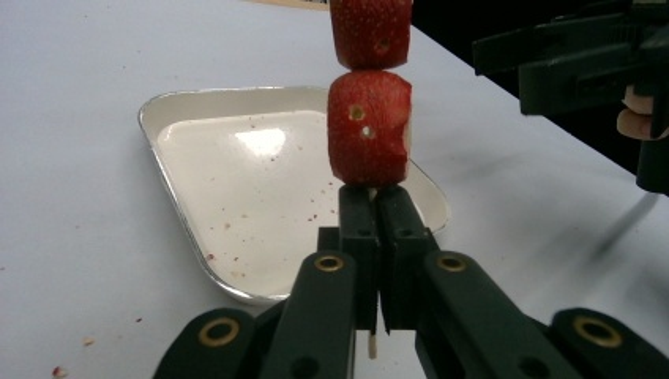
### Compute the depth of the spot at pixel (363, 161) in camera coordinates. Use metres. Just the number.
0.088

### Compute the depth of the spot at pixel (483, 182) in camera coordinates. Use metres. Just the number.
0.282

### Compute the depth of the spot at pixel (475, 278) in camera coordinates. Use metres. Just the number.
0.064

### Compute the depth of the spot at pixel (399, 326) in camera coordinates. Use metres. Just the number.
0.077

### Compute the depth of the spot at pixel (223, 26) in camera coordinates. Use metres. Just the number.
0.345

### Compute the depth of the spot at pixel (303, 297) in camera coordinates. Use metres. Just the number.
0.061

